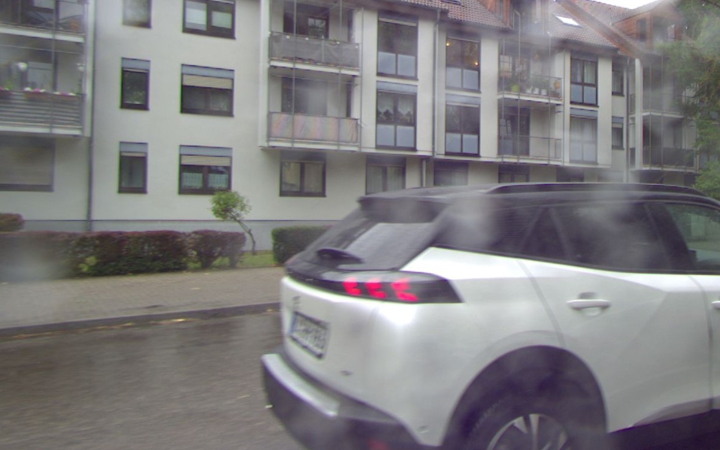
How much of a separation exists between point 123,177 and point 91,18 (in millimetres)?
5009

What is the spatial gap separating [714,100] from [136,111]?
24557 mm

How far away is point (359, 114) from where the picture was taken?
2408 centimetres

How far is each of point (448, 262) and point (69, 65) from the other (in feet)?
72.2

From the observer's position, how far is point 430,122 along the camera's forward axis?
25065 mm

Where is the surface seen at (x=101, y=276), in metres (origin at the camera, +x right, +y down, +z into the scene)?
(-4.68, 0.89, 12.78)

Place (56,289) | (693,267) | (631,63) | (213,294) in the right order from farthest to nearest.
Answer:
(631,63) → (56,289) → (213,294) → (693,267)

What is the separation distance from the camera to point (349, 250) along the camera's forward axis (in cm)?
251

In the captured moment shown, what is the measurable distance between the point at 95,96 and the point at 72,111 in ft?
5.54

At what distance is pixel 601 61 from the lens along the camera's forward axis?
2947cm

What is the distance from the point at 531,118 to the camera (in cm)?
2917

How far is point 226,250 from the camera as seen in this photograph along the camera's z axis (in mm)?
14852

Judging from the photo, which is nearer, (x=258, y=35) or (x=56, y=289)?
(x=56, y=289)

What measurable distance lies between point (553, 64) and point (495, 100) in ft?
10.8

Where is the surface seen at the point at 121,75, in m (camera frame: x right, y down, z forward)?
(-7.78, -4.81, 22.45)

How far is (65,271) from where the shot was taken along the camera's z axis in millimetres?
13486

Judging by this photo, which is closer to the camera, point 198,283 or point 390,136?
point 198,283

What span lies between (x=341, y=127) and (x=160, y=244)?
34.9 feet

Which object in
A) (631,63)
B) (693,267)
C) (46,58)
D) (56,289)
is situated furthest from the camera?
(631,63)

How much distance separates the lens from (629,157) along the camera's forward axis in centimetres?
3122

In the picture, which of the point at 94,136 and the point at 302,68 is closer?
the point at 94,136

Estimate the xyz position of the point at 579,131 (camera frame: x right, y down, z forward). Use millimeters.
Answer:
(10563, -4302, 29272)

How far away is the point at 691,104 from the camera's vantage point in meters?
28.6
